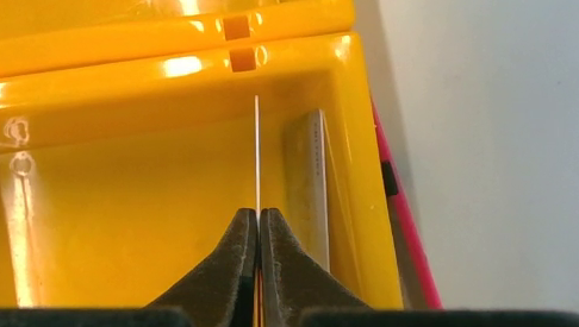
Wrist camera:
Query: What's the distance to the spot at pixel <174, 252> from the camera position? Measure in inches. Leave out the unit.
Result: 8.4
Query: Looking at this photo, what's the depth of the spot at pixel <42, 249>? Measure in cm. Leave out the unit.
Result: 20.8
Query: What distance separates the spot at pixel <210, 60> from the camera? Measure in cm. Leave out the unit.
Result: 14.3
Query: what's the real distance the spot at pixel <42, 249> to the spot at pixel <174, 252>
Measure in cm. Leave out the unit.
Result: 5.5
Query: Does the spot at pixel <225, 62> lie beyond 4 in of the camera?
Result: Yes.
